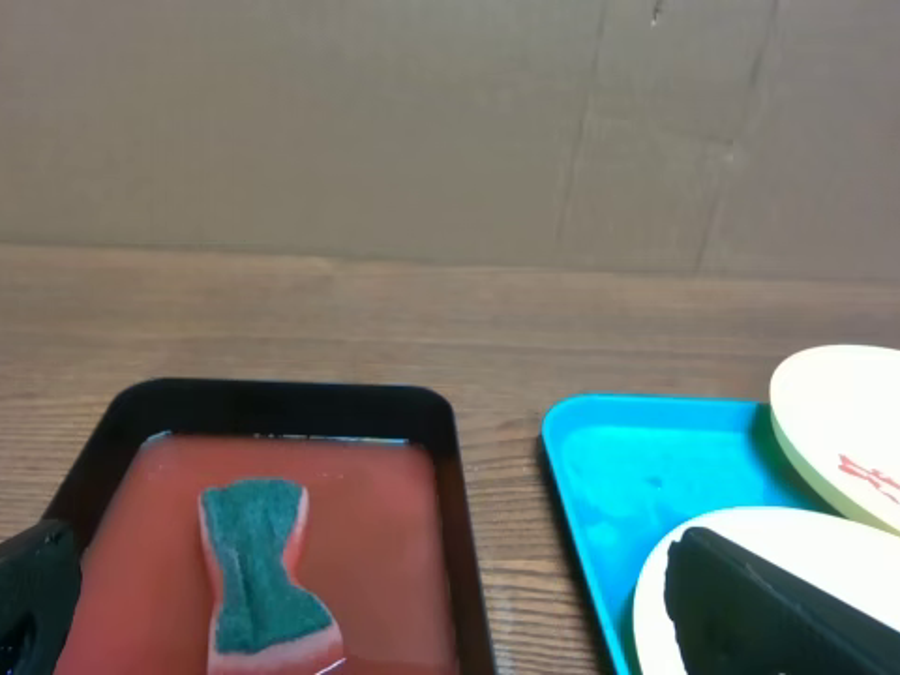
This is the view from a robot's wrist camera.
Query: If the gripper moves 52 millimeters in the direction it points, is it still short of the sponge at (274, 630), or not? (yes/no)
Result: Yes
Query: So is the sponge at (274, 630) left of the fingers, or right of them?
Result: left
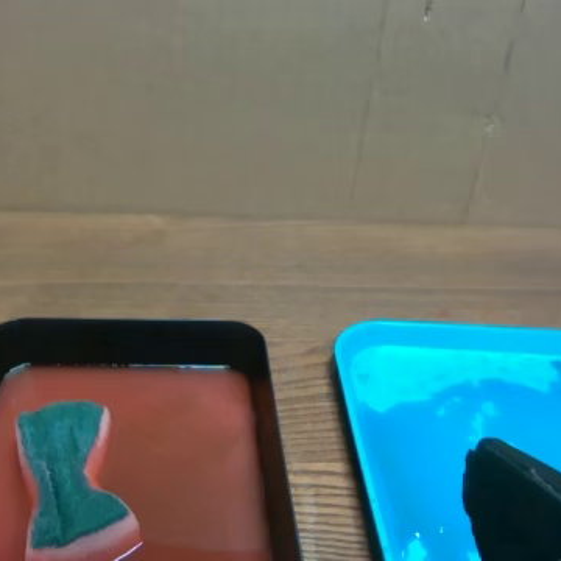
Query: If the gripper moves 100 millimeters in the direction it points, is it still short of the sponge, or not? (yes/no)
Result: No
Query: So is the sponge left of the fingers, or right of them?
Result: left
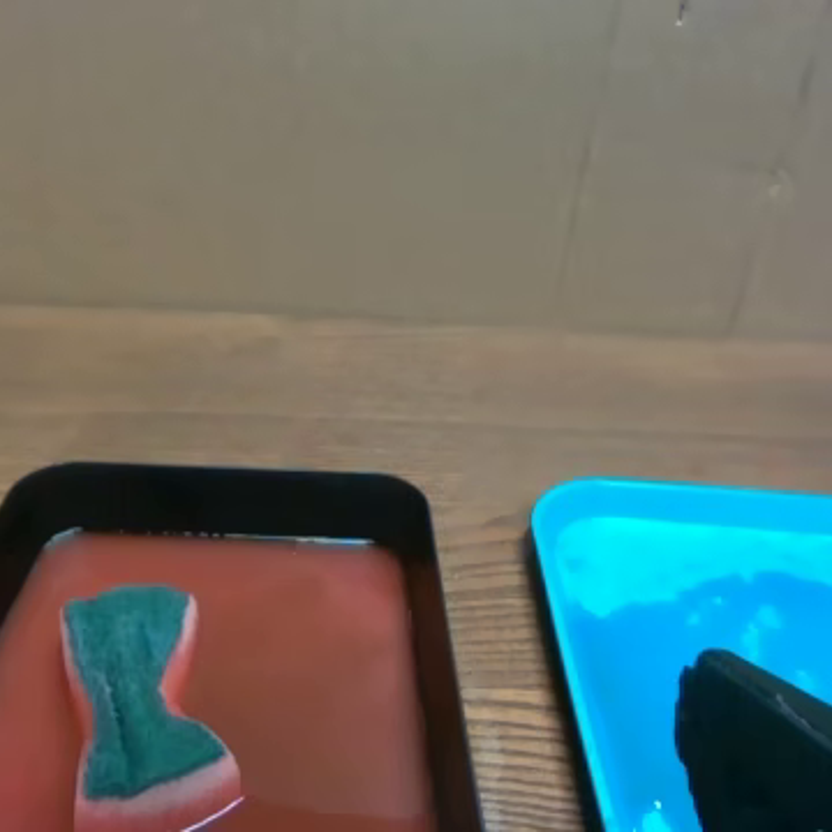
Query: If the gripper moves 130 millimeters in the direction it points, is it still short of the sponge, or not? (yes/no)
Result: No
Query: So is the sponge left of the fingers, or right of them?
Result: left
